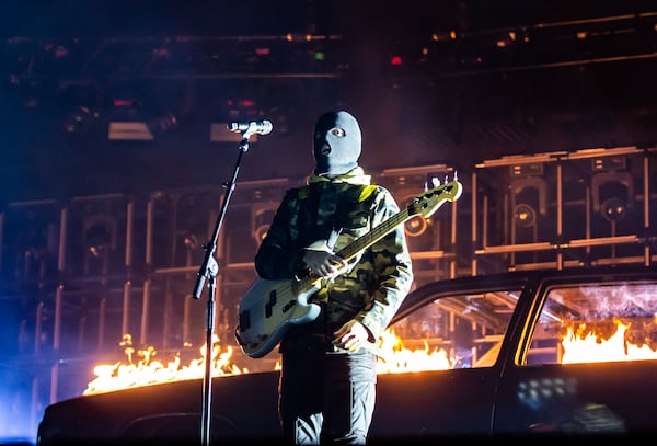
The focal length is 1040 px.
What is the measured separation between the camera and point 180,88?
1346 centimetres

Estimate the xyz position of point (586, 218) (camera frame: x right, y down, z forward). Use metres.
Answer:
(2.88, -0.05, 11.61)

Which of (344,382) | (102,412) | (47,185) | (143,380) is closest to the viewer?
(344,382)

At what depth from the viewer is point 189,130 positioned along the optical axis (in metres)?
14.6

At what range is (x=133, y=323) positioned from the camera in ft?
45.0

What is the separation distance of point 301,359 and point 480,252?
7313 millimetres

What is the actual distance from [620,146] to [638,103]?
1643 millimetres

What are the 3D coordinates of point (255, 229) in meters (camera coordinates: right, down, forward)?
(-0.88, 0.08, 12.52)

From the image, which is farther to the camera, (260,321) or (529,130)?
(529,130)

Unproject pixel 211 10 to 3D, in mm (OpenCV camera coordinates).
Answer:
(-1492, -2718, 13305)

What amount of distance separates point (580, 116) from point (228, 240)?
455 cm

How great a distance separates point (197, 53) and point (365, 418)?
8.52 metres

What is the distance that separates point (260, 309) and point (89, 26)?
9.34m

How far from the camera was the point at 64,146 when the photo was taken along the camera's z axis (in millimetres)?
15047

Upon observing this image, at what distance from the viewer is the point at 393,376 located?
484 centimetres

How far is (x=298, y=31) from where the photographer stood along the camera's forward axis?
12672mm

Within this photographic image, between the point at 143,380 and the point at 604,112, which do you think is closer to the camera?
the point at 143,380

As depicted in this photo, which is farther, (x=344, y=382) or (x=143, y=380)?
(x=143, y=380)

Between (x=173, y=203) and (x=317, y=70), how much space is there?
8.42ft

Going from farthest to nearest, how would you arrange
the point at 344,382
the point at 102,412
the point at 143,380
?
1. the point at 143,380
2. the point at 102,412
3. the point at 344,382

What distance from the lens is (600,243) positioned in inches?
436

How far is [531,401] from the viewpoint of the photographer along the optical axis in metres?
4.52

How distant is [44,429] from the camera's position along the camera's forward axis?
539cm
